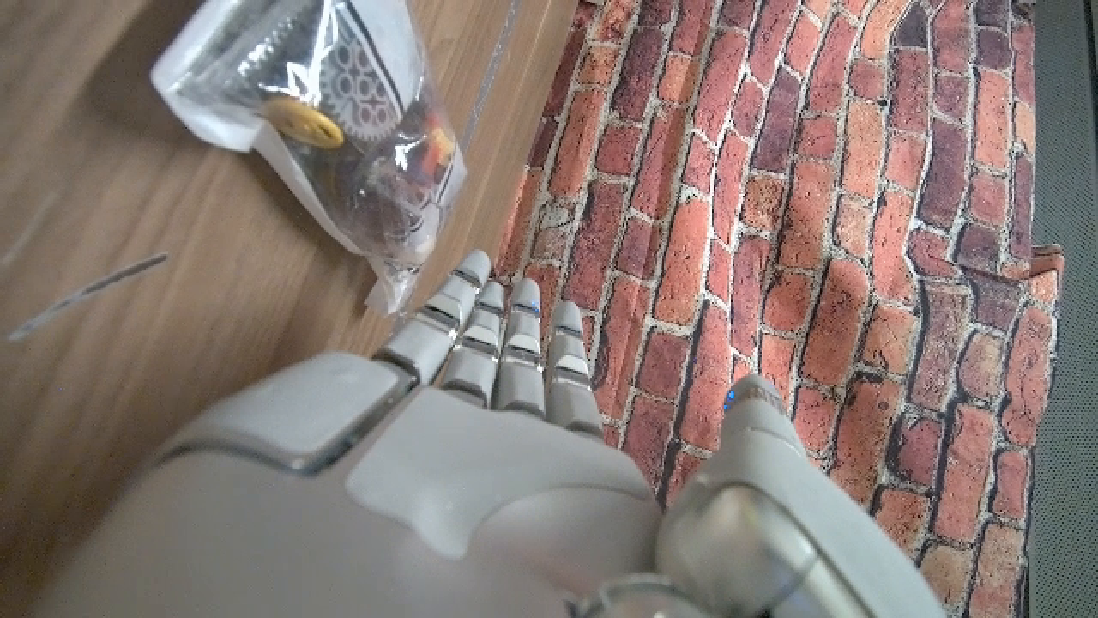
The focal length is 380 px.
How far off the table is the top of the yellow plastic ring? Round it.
It reaches 0.03 metres.
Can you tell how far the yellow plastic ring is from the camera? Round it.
Close to 0.12 metres.
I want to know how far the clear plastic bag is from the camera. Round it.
It's about 0.13 metres away.
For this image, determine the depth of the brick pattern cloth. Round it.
Close to 0.59 metres.
